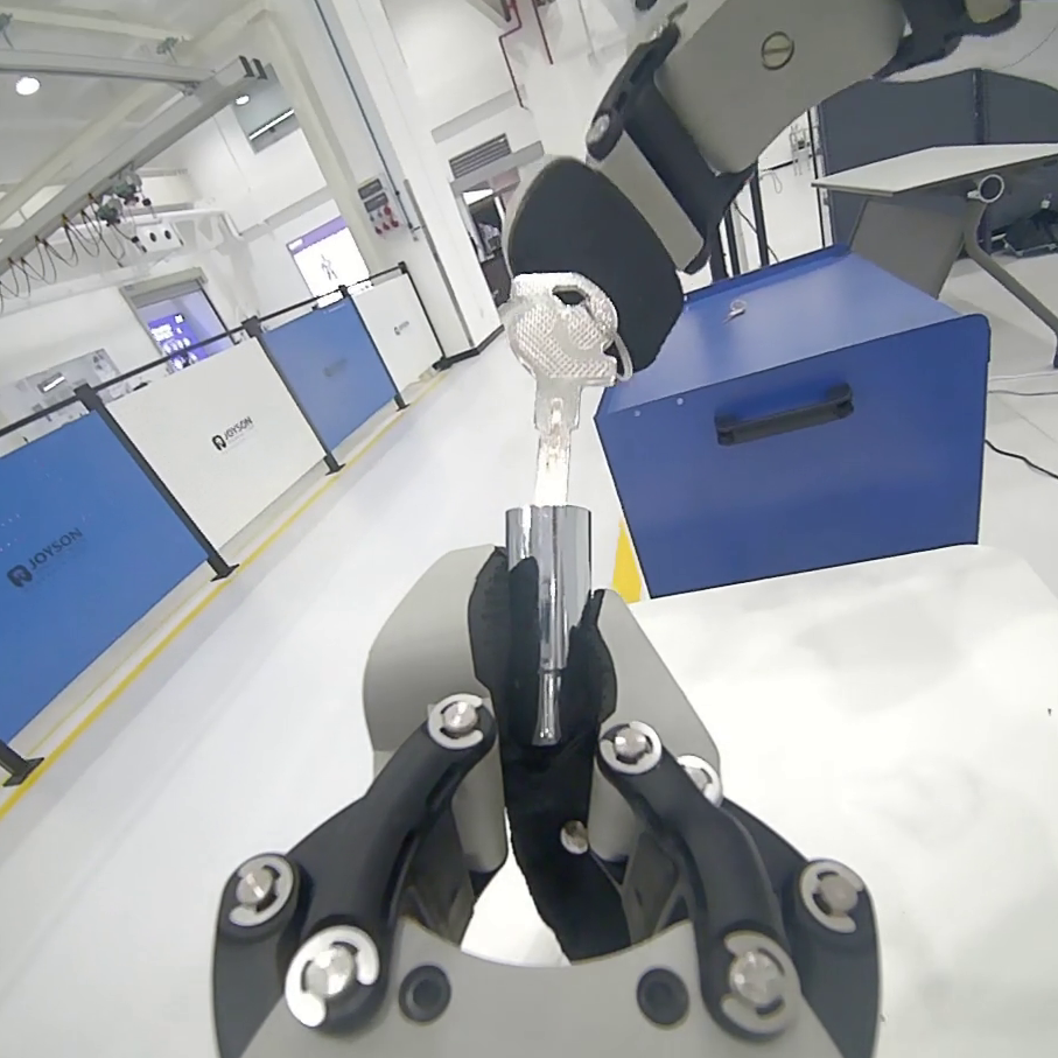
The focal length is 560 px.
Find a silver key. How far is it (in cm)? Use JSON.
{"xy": [558, 337], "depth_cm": 12.7}
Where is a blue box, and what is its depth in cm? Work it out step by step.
Pixel: (806, 432)
Opposite edges: (603, 447), (986, 381)
Span in pixels = √((986 - 603)² + (447 - 381)²) = 389 px
True span ≈ 40.9 cm
Depth = focal length × true span / span in pixels = 560 × 40.9 / 389 = 58.9 cm
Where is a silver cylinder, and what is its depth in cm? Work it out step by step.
Pixel: (547, 534)
Opposite edges: (547, 506), (551, 743)
Span in pixels = √((551 - 547)² + (743 - 506)²) = 237 px
True span ≈ 4.9 cm
Depth = focal length × true span / span in pixels = 560 × 4.9 / 237 = 11.6 cm
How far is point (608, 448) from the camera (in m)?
0.681
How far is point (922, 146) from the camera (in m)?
2.888
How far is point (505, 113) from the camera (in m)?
5.700
